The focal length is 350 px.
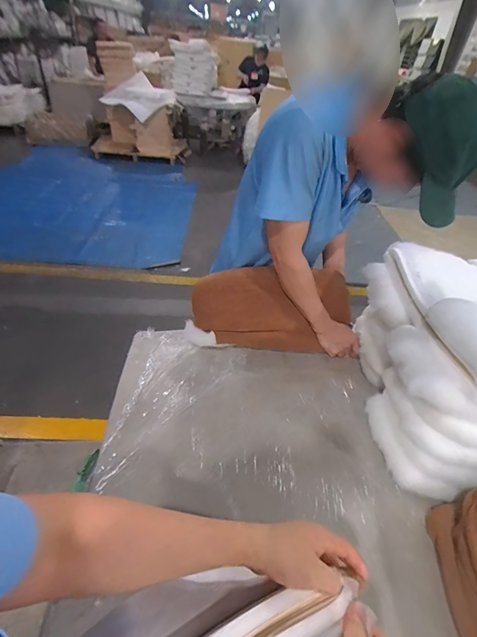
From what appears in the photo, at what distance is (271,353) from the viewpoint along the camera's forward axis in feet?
3.259

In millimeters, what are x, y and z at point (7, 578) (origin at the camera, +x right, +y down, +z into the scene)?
(-190, 214, 286)

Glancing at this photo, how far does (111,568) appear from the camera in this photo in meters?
0.363

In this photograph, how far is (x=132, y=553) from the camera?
37.3 cm

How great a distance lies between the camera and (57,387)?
187.5 cm

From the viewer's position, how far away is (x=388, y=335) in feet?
2.468

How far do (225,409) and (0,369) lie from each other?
150.2cm

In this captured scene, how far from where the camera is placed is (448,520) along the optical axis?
2.111 feet

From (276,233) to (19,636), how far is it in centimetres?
83.8

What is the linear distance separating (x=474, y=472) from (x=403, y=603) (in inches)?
10.12

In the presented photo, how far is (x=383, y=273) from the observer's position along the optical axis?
83.9cm

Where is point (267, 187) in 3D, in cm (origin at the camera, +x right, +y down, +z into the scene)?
(5.8, -26.4, 70.2)

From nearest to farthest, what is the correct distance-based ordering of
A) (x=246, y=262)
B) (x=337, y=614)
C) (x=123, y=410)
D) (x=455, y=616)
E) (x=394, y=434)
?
(x=337, y=614)
(x=455, y=616)
(x=394, y=434)
(x=123, y=410)
(x=246, y=262)

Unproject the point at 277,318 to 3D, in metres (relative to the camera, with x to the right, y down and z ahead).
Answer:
(0.108, 0.001, 0.960)

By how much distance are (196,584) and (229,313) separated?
1.985 ft

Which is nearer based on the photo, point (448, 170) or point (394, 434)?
point (448, 170)

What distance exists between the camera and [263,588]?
426 millimetres

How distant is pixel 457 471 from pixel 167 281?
2197 mm

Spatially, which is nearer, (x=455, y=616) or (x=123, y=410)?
(x=455, y=616)

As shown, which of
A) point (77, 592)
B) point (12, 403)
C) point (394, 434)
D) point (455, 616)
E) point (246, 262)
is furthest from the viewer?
point (12, 403)

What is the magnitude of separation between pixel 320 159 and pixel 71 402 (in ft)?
5.828

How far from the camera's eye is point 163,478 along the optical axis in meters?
0.678

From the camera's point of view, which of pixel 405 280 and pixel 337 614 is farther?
pixel 405 280
